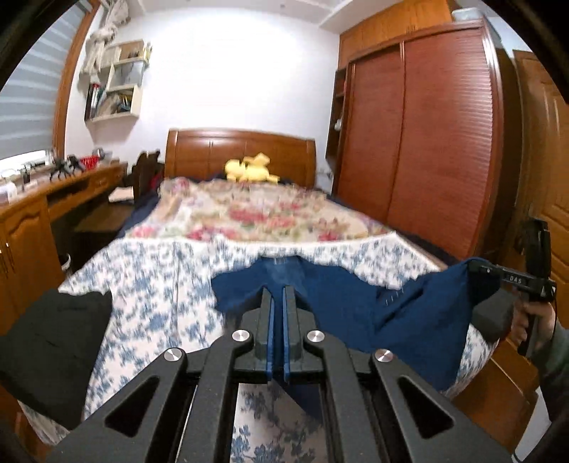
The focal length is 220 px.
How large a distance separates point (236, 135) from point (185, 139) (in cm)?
45.5

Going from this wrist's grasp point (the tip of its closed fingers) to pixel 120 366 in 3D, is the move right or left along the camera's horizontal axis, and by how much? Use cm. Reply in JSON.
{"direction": "left", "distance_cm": 28.1}

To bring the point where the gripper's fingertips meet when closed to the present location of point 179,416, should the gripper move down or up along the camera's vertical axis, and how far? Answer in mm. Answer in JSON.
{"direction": "down", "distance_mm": 22}

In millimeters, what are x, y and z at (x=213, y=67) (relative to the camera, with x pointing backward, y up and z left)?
(-1420, 1516, 576)

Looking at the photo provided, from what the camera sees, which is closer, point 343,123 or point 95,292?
point 95,292

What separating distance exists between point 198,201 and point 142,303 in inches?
37.70

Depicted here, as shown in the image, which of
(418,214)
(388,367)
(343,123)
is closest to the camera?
(388,367)

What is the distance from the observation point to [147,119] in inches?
56.89

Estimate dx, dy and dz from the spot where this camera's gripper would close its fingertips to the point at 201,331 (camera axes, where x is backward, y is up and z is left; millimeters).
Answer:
(-277, -151, 160)

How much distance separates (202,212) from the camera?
43.57 inches

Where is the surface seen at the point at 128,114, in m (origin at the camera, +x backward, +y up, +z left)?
(-1.238, 1.021, 1.211)

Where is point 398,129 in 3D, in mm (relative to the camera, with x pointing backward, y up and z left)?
(-1091, 691, -741)

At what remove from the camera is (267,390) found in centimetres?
28.7

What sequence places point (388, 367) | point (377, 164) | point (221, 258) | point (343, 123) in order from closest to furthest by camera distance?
1. point (388, 367)
2. point (221, 258)
3. point (377, 164)
4. point (343, 123)

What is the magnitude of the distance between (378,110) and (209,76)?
4.657ft

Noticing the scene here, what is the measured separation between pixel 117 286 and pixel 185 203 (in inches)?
32.98

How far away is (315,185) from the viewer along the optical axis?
2.147 meters

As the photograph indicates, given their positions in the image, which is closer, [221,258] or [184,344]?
[184,344]

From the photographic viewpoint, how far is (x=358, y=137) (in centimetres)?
149.6

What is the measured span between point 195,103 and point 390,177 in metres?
1.663

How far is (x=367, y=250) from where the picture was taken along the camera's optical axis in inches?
33.87

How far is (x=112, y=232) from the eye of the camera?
923 millimetres

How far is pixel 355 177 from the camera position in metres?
1.579

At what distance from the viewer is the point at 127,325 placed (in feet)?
1.200

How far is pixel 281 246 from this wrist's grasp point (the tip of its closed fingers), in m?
0.716

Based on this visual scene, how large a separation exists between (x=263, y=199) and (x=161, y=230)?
0.824 metres

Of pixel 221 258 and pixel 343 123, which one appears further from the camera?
pixel 343 123
